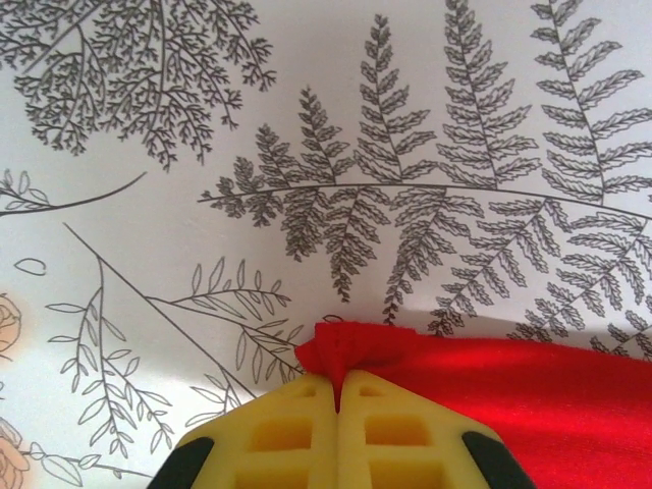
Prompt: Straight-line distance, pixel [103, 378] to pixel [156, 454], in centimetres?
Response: 2.4

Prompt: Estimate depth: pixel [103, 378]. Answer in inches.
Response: 3.8

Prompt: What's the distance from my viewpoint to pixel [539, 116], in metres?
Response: 0.086

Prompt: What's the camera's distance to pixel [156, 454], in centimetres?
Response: 10.2

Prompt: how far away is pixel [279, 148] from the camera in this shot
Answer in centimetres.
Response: 8.7

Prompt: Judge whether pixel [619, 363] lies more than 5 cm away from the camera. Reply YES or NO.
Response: YES

